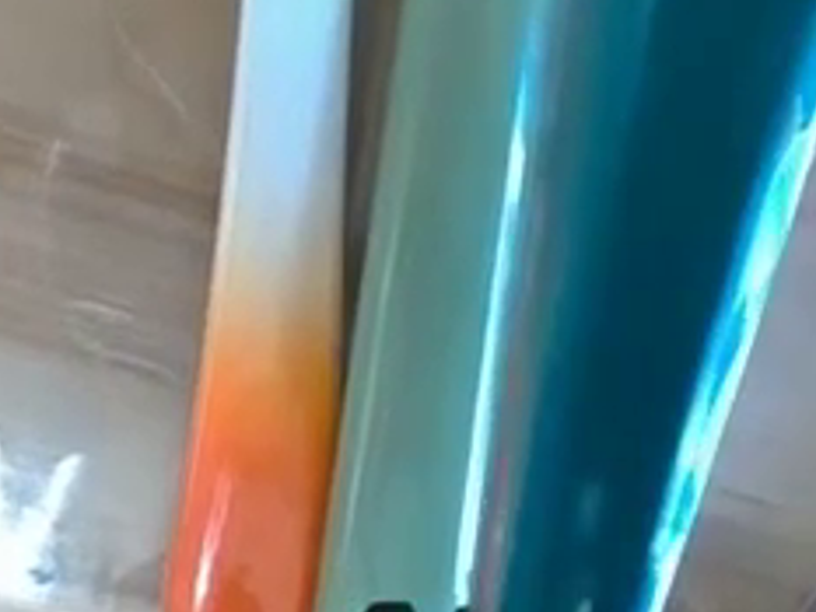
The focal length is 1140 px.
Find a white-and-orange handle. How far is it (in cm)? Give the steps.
Pixel: (267, 260)
Edge pixels: (216, 250), (341, 265)
Size in the image = √((341 − 216)² + (265 − 250)²) = 126 px
Actual size ≈ 1.3 cm
Depth = focal length × actual size ÷ size in the image = 1140 × 1.3 ÷ 126 = 11.8 cm
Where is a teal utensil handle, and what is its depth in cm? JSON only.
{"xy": [642, 442], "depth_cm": 4.7}
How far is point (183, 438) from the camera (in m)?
0.13
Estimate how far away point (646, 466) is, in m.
0.05
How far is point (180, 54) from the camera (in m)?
0.10
